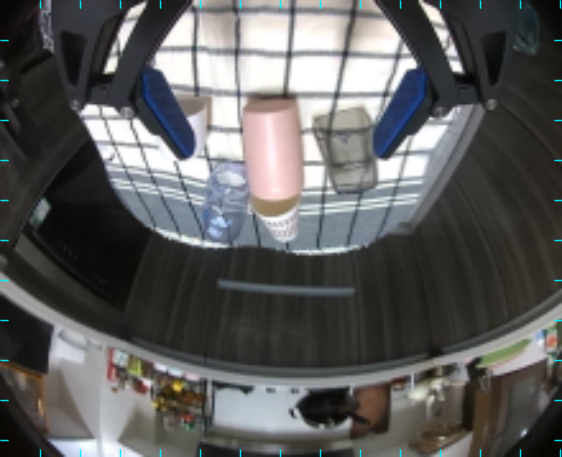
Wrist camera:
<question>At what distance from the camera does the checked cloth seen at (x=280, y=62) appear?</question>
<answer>0.192 meters.</answer>
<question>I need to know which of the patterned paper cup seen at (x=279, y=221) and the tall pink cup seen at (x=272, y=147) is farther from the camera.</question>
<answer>The patterned paper cup.</answer>
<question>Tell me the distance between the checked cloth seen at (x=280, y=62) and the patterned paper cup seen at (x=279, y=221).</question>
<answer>0.205 meters.</answer>
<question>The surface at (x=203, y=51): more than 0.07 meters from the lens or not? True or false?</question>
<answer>True.</answer>
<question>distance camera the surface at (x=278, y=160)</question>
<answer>0.228 meters.</answer>
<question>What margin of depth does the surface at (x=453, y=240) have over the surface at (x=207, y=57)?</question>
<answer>0.514 meters.</answer>
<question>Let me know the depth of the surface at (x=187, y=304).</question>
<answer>0.788 meters.</answer>
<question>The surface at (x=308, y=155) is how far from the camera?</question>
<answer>0.292 meters.</answer>
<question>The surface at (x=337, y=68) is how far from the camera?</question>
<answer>0.191 meters.</answer>
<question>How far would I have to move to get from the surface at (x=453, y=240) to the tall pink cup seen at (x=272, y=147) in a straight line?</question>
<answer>0.886 meters.</answer>
